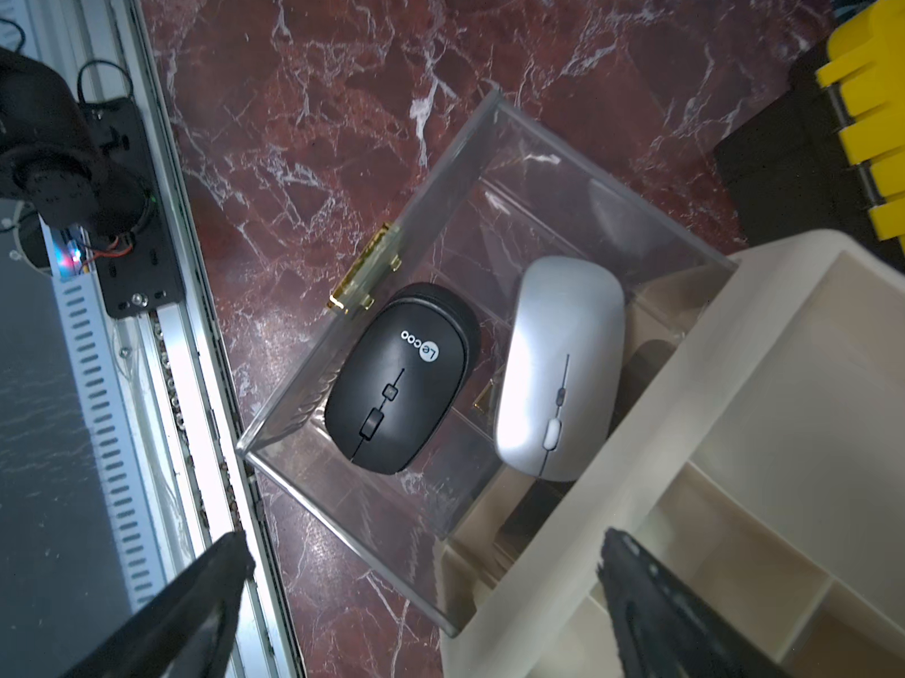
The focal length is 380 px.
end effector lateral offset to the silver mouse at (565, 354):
2.8 inches right
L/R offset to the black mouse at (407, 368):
0.4 inches left
